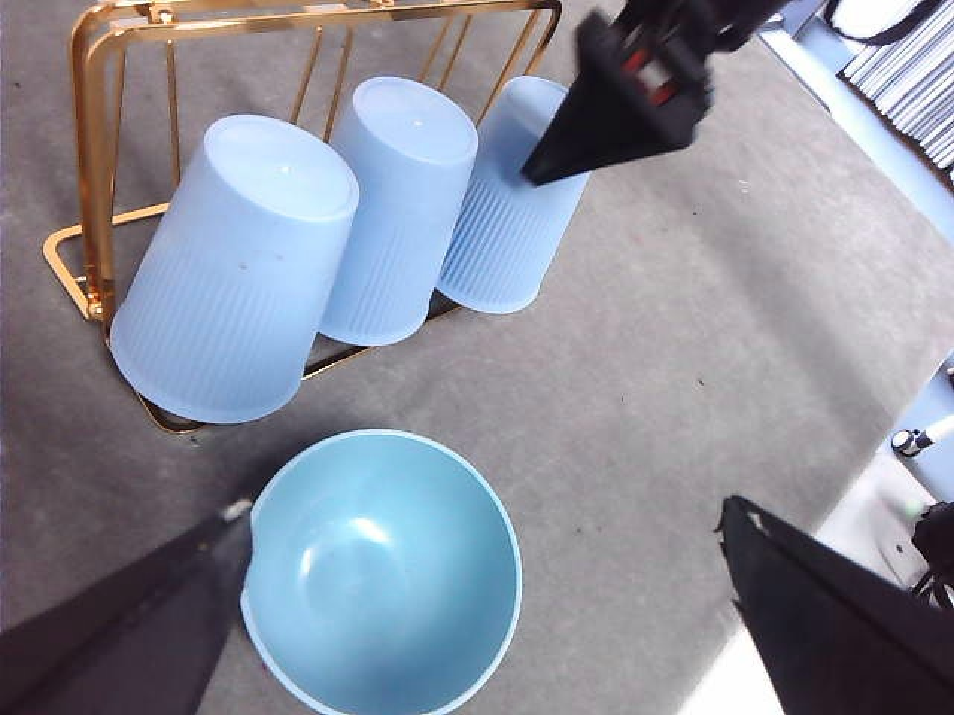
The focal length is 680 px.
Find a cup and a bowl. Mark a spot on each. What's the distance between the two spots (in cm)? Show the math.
Cup: at (219, 313), depth: about 25.4 cm
Bowl: at (382, 592), depth: about 32.4 cm
Gap in the image plane: about 13.8 cm
Depth gap = 32.4 - 25.4 = 7.0 cm
Distance = sqrt(gap in the image plane^2 + depth gap^2) = sqrt(13.8^2 + 7.0^2) = 15.5 cm
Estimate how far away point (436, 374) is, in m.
0.412
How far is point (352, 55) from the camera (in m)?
0.531
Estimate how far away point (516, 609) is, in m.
0.292
